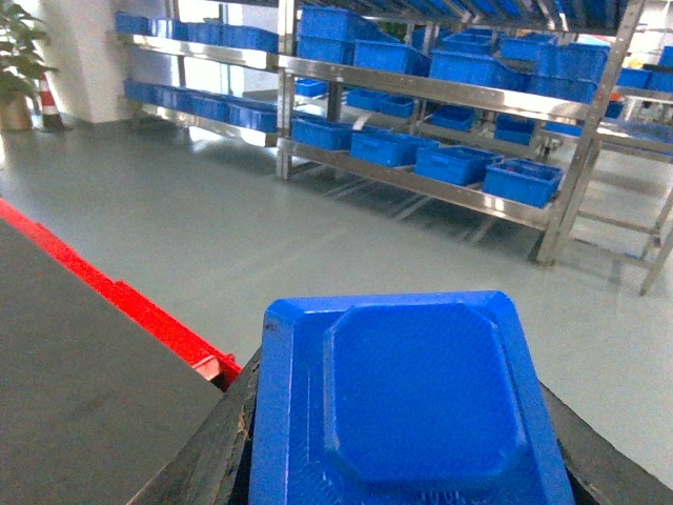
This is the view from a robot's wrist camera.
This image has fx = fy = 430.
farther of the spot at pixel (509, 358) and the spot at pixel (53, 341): the spot at pixel (53, 341)
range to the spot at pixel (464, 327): 0.07 m
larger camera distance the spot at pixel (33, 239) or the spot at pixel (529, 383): the spot at pixel (33, 239)
